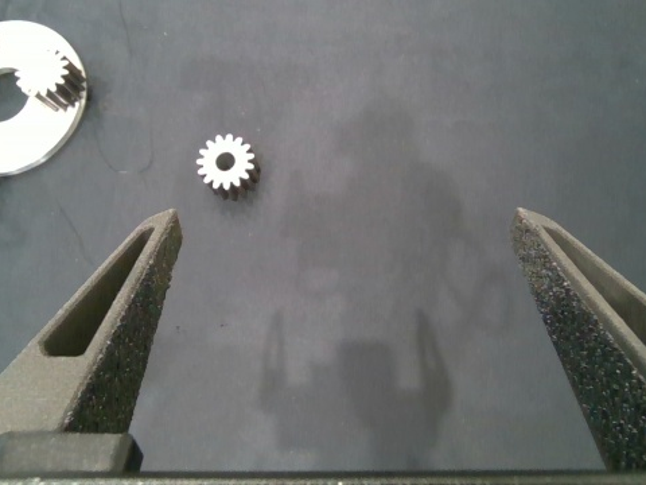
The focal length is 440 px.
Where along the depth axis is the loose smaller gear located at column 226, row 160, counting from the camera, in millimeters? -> Roughly 321 mm.
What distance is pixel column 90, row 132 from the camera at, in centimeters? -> It's 34.9 cm away.
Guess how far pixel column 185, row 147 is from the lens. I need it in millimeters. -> I'd say 343 mm.
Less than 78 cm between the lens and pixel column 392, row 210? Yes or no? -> yes
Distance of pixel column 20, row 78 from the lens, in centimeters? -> Around 32.3 cm.
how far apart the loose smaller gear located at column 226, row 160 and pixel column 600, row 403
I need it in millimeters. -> ~280 mm
